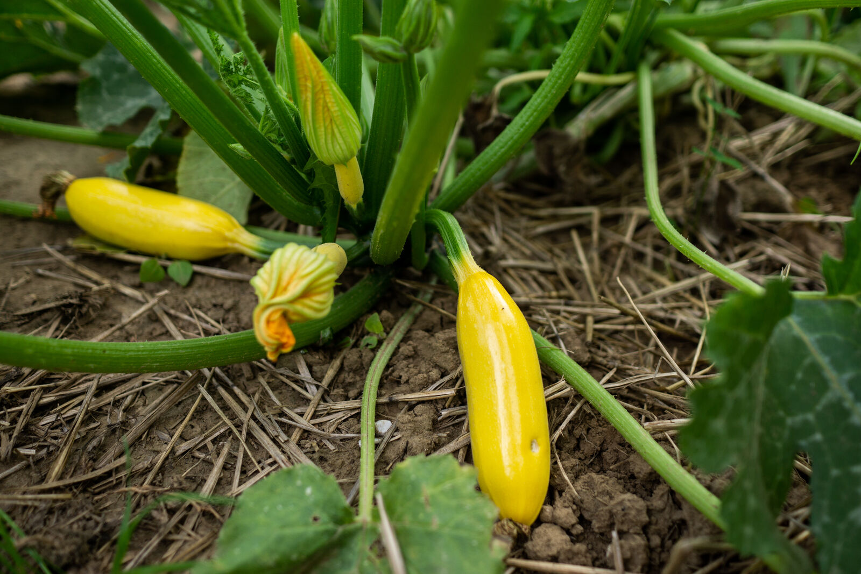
Prompt: To grasp the yellow zucchini at x=157, y=220, what opening width is needed?
Response: Approx. 0.048 m

Prompt: how long the yellow squash with green stem end at x=500, y=390 in real life
Response: Approx. 0.174 m

Prompt: How wide should I open the fingers to get around the yellow squash with green stem end at x=500, y=390?
Response: Approx. 0.042 m

Prompt: I'm curious how long the yellow flower bud at x=328, y=120 is.
Response: Approx. 0.097 m

Prompt: I'd like the distance from the camera to the yellow squash with green stem end at x=500, y=390.
Response: Approx. 0.362 m

